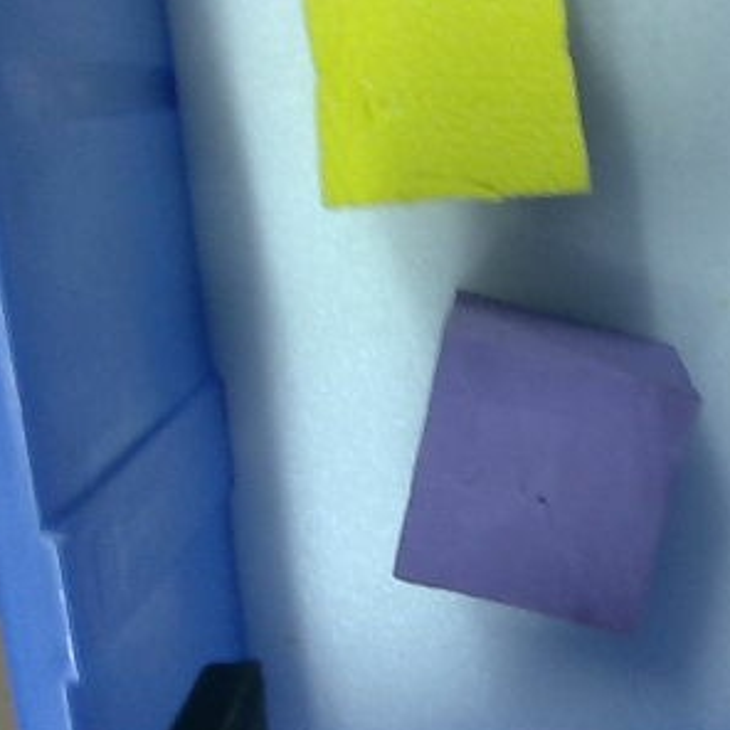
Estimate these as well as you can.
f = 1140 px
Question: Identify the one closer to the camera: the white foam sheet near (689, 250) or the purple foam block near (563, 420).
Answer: the purple foam block

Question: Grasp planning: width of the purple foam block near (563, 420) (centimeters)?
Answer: about 5.8 cm

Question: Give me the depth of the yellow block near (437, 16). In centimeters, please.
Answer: about 24.3 cm

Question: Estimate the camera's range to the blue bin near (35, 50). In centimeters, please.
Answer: about 23.2 cm

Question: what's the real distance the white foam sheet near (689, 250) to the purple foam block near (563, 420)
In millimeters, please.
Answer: about 75 mm

